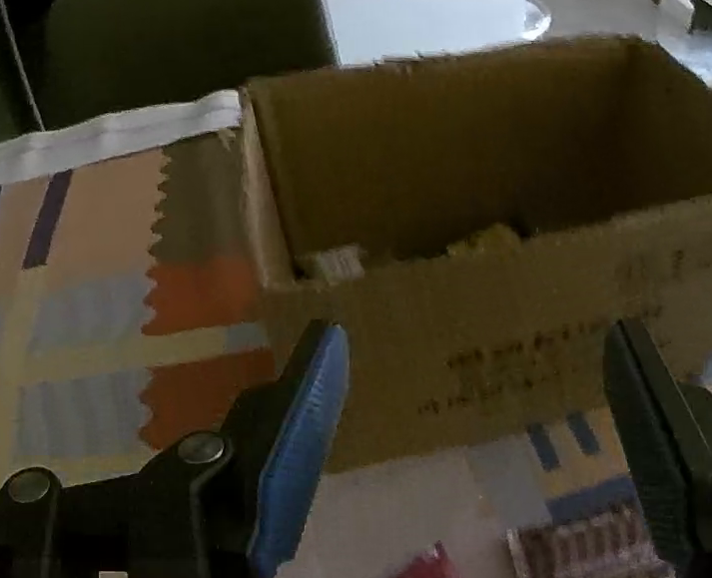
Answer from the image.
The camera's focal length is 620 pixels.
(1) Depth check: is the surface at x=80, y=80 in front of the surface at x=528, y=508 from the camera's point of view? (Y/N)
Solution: N
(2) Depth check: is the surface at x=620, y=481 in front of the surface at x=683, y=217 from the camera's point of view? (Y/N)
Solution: N
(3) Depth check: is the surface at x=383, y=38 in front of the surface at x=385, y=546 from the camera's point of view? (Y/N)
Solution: N
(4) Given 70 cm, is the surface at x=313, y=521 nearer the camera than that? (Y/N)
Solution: Y
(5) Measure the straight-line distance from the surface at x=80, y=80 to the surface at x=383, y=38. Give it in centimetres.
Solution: 88.3 cm
